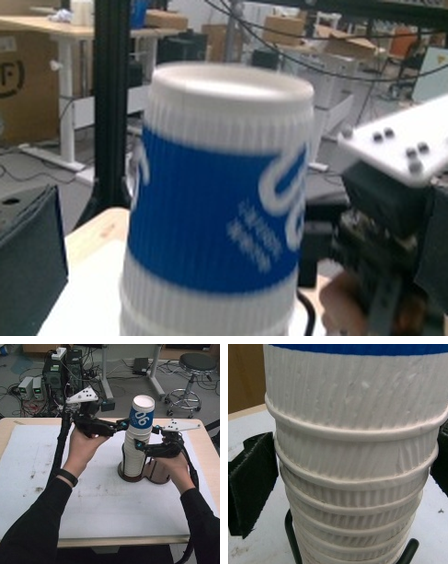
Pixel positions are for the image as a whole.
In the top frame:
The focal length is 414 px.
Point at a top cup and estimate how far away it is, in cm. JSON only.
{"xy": [219, 201], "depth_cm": 13.6}
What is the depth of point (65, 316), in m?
0.460
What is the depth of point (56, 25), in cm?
199.7
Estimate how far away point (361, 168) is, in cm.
20.7
